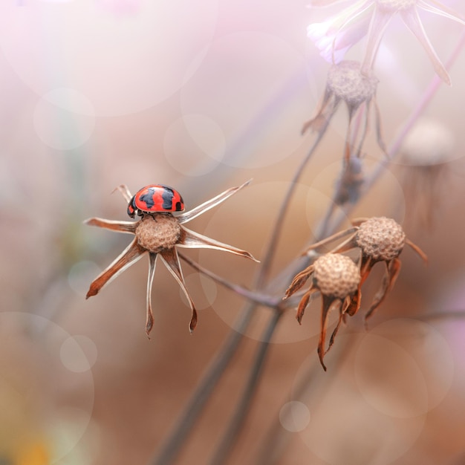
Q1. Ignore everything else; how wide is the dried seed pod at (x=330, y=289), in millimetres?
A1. about 8 mm

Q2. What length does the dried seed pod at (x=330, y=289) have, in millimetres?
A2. about 13 mm

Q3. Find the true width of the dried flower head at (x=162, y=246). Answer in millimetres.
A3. about 19 mm

